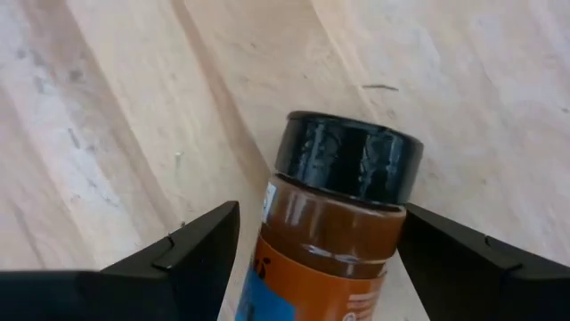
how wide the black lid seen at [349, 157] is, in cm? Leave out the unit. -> 1.9
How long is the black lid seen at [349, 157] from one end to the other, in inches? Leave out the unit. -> 1.6
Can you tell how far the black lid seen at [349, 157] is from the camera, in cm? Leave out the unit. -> 7.6
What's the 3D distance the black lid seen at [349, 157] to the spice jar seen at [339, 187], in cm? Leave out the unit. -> 0.8
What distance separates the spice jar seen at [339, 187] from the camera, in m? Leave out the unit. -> 0.076
